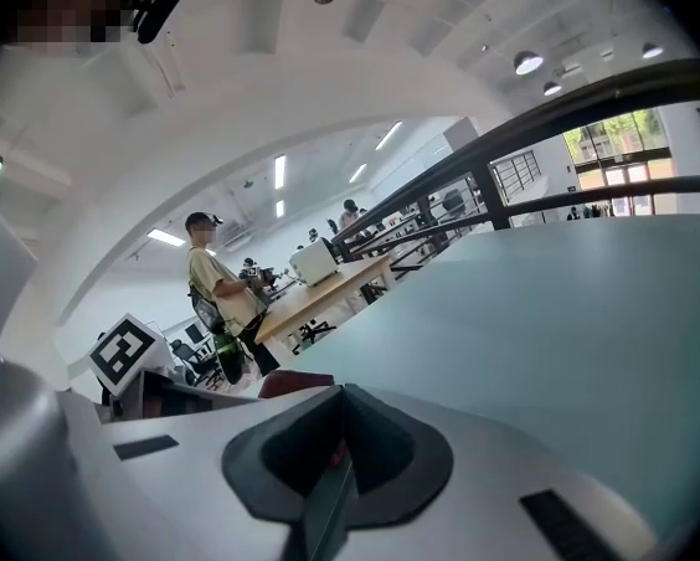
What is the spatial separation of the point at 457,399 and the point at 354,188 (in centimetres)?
649.7

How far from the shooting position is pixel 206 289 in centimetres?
110.2

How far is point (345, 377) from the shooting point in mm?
249

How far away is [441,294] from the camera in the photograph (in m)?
0.331

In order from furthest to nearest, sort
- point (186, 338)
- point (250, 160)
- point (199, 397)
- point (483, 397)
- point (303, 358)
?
point (186, 338), point (250, 160), point (303, 358), point (483, 397), point (199, 397)

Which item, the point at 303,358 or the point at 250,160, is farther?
the point at 250,160

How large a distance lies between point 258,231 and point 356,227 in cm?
481.7

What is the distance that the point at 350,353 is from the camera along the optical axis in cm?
30.5

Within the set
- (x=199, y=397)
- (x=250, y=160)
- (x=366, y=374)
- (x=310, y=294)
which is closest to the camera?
(x=199, y=397)

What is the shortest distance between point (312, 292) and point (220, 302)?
67.0 centimetres

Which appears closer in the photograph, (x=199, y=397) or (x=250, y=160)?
(x=199, y=397)

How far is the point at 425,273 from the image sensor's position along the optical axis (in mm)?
464

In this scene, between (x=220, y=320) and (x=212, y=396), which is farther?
(x=220, y=320)

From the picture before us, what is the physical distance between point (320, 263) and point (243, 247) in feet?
15.920

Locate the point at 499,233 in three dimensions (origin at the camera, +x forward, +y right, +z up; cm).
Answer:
(43.7, 41.3, 13.4)

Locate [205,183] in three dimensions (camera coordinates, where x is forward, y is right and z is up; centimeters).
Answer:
(145.5, -140.2, 98.0)

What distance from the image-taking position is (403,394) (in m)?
0.178

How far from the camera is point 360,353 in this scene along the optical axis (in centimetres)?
29.1

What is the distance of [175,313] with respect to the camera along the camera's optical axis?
3.692 meters

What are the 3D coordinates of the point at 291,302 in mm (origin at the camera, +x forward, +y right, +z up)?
(1202, -392, -143)

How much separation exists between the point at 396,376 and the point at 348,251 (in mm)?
1614

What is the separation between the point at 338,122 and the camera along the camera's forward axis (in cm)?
180.1

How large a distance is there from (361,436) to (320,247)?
1.311m
